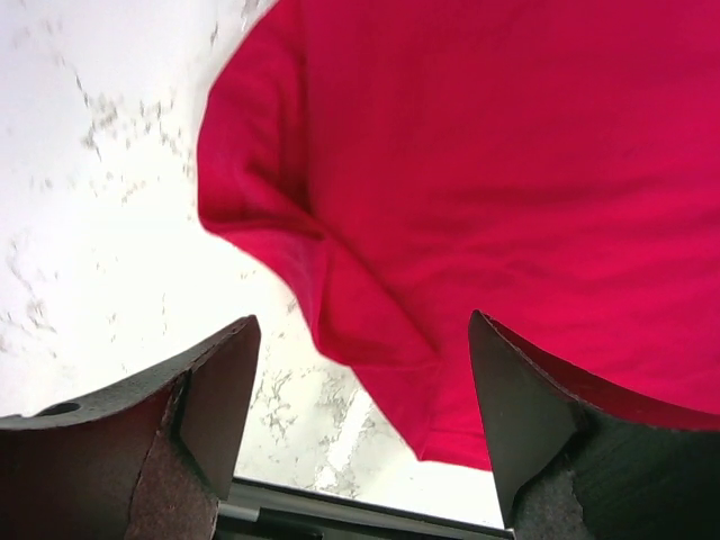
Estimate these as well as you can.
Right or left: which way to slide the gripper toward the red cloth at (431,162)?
right
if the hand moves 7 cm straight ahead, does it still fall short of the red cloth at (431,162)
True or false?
True
